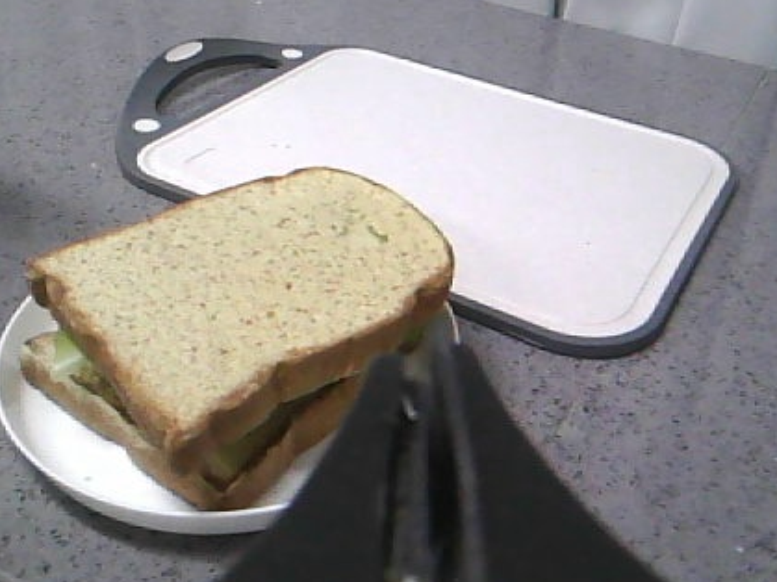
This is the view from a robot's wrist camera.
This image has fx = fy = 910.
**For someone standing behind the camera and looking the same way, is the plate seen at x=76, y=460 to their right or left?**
left

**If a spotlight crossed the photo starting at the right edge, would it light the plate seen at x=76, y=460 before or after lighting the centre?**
after

